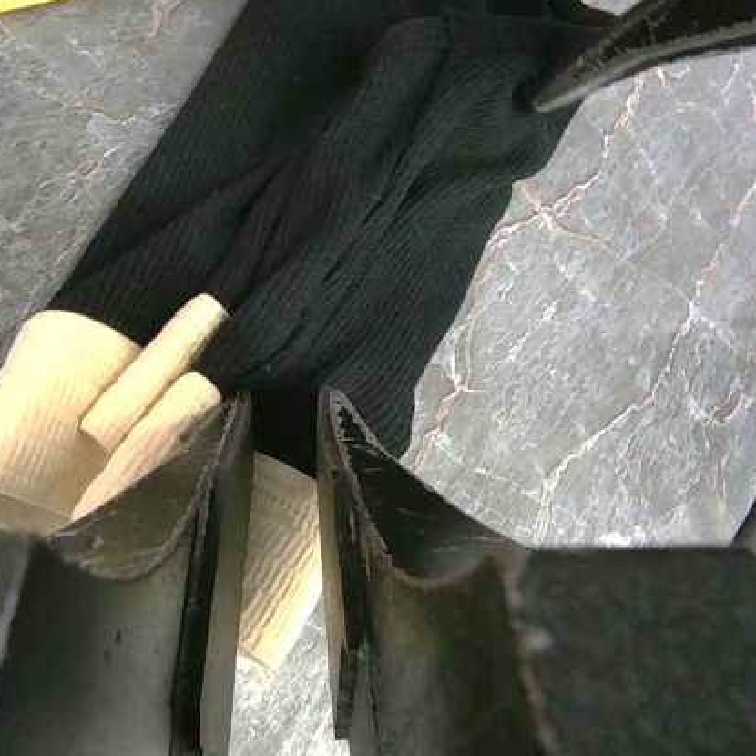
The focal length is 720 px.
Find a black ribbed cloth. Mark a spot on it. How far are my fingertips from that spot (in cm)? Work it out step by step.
Where the fingertips would meet: at (280, 411), depth ≈ 14.9 cm
Black ribbed cloth: at (325, 186), depth ≈ 16.1 cm
Ahead = object depth − fingertip depth = 16.1 − 14.9 = 1.2 cm
Right of the fingertips ≈ 1.0 cm
Down from the fingertips ≈ -4.9 cm
Straight-line distance = √(ahead² + right² + down²) = √(1.2² + 1.0² + (-4.9)²) = 5.1 cm
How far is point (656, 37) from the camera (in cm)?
13.8
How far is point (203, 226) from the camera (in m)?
0.156
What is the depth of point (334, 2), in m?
0.183
